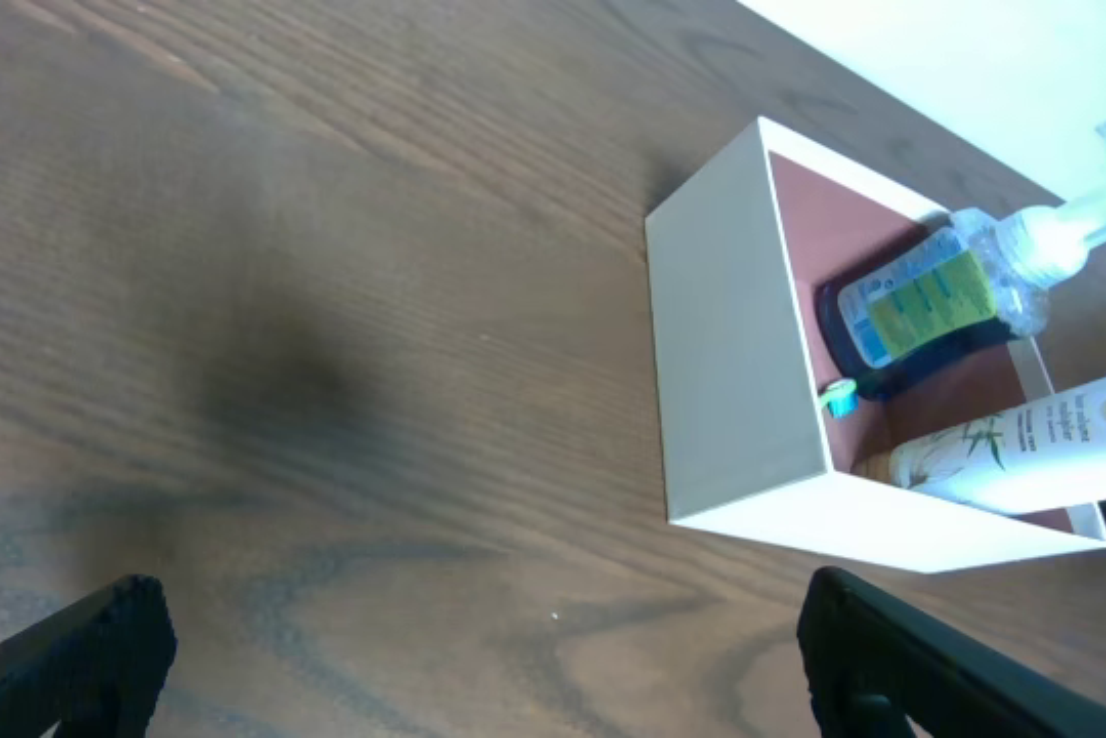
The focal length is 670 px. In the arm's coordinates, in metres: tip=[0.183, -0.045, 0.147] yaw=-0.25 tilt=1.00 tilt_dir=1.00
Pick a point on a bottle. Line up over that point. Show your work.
Bottle: pixel (949, 300)
Going straight down, the gripper lands at: (257, 659)
Gap right in the picture ≈ 0.325 m
Gap up in the picture ≈ 0.184 m
Picture right, in the arm's axes = (cos(yaw), sin(yaw)) = (cos(-0.25), sin(-0.25)) = (0.969, -0.247)
Picture up, in the arm's axes = (-sin(yaw), cos(yaw)) = (0.247, 0.969)
Move = gap right · picture right + gap up · picture up = 0.325 · (0.969, -0.247) + 0.184 · (0.247, 0.969) = (0.360, 0.098) m
New position = tip + move = (0.183, -0.045) + (0.360, 0.098) = (0.543, 0.053) m
Length of the move = √(0.360² + 0.098²) = 0.373 m
Lined up before the move (within 0.02 m)? 0.373 ≥ 0.02, so no
